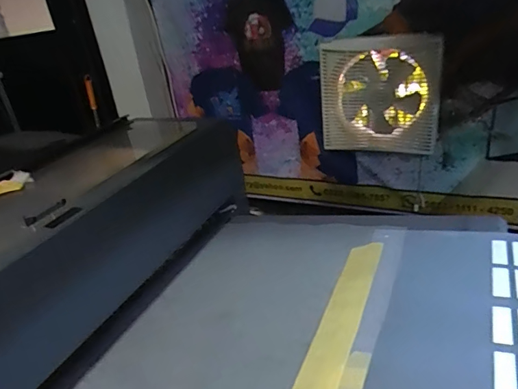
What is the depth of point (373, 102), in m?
1.232
